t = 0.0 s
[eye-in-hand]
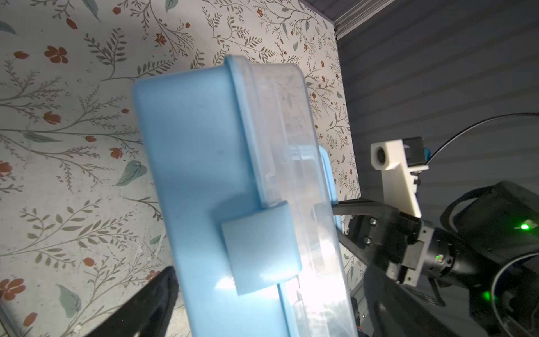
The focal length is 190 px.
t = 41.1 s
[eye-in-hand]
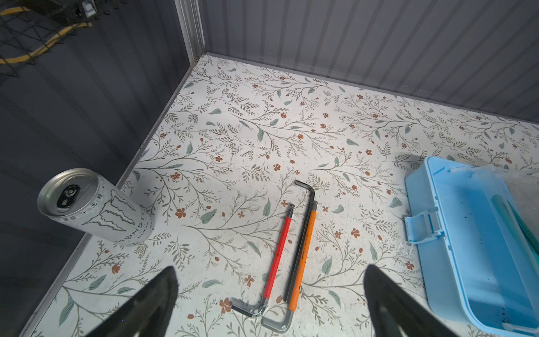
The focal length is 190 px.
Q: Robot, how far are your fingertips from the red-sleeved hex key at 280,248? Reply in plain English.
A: The Euclidean distance from the gripper fingertips to the red-sleeved hex key at 280,248 is 24.5 centimetres.
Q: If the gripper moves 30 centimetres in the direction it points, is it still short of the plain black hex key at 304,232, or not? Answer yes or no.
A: no
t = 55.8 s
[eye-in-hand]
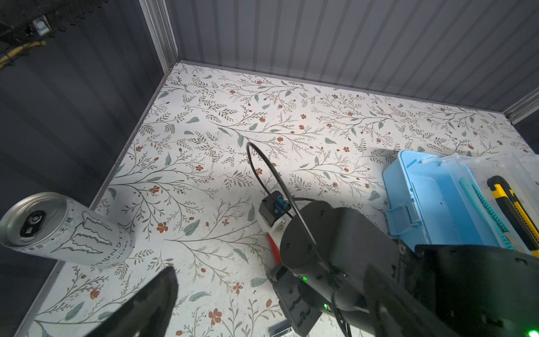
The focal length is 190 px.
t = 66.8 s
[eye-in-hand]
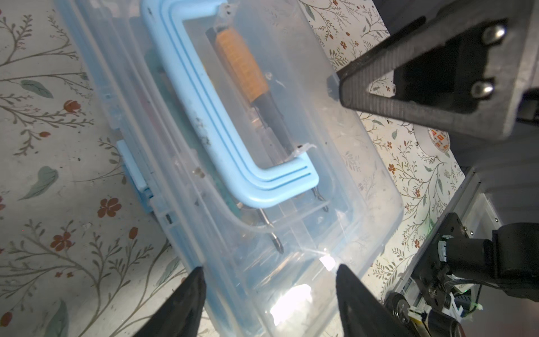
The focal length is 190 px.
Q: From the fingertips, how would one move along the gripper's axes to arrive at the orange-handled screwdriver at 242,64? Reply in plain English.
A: The gripper-frame move from the fingertips to the orange-handled screwdriver at 242,64 is 1.6 centimetres to the left, 8.9 centimetres up and 7.3 centimetres forward.
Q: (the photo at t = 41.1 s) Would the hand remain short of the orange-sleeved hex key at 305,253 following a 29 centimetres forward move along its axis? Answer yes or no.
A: no
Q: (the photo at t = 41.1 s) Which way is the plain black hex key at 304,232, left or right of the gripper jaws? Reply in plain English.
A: For alignment with the plain black hex key at 304,232, the direction of travel is right.
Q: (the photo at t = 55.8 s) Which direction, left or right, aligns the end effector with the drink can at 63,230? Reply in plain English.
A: To bring the tool in line with the drink can at 63,230, nudge it left.
